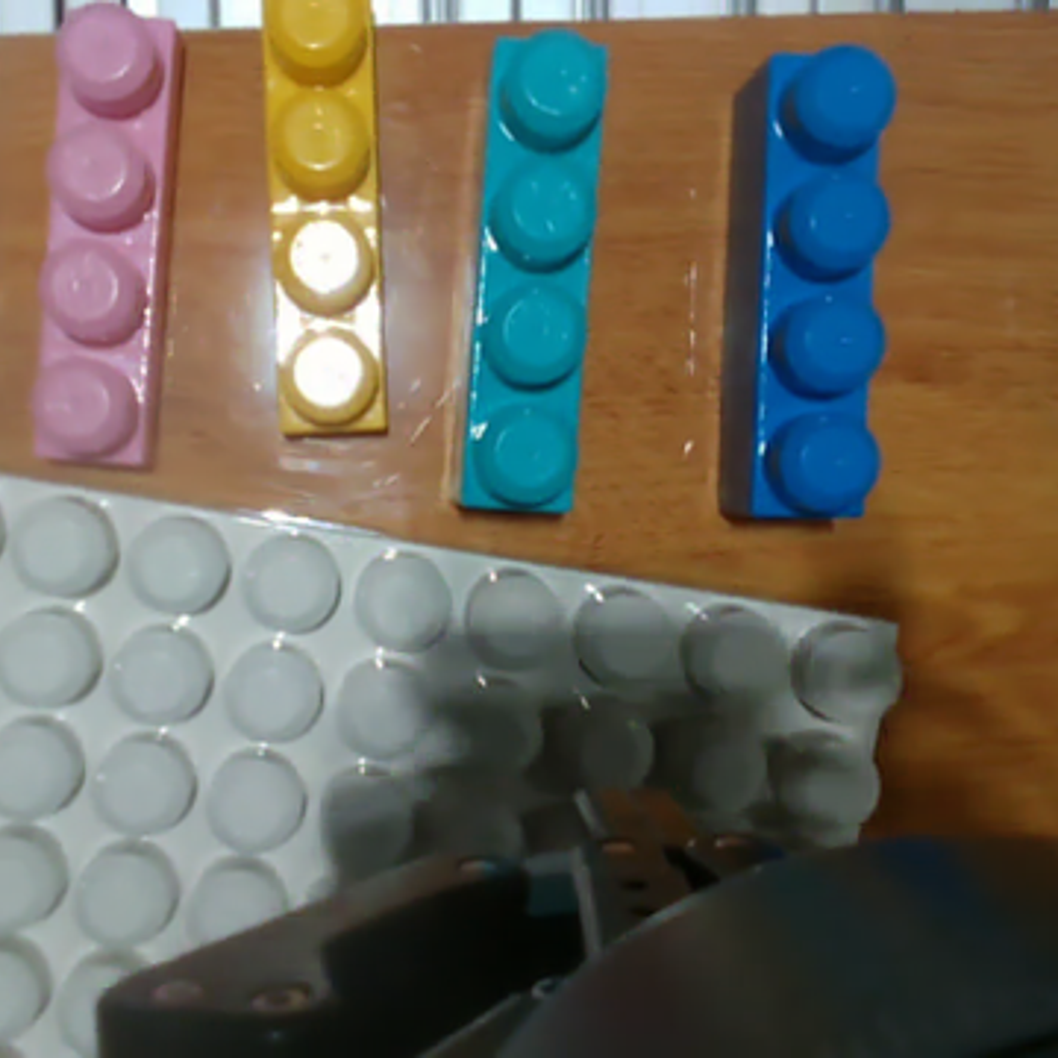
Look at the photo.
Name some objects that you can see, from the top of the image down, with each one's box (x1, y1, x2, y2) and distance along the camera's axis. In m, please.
1. yellow toy block: [264, 0, 388, 435], 0.359 m
2. light pink toy block: [32, 3, 182, 467], 0.359 m
3. blue toy block: [458, 29, 605, 514], 0.341 m
4. blue toy block: [720, 44, 896, 520], 0.348 m

